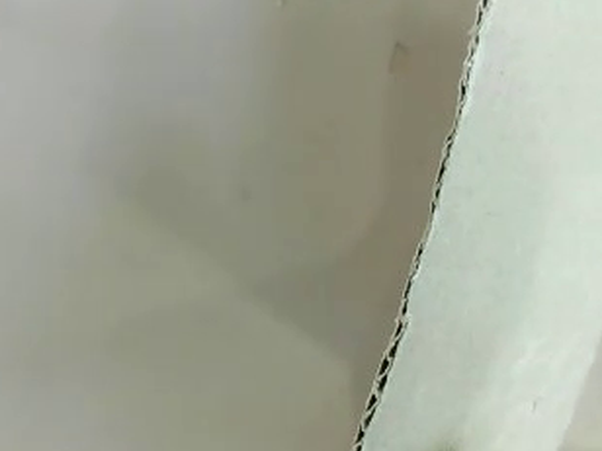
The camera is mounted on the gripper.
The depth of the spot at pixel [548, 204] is 14.1 centimeters.
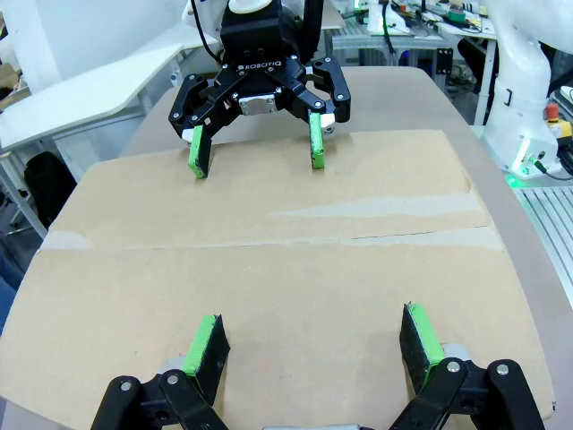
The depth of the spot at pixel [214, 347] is 12.1 centimeters.
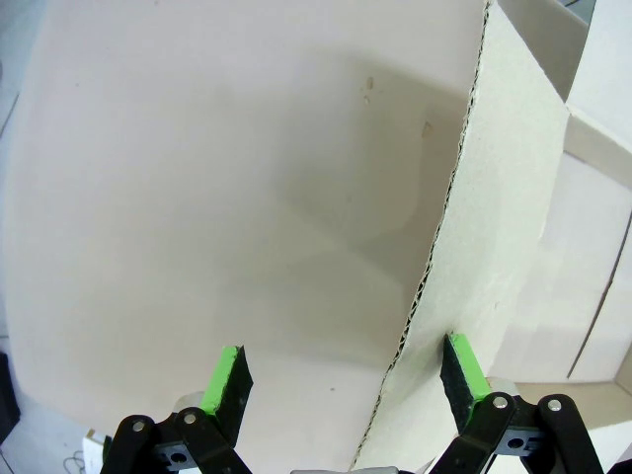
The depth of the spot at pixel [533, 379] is 34.0 centimeters.
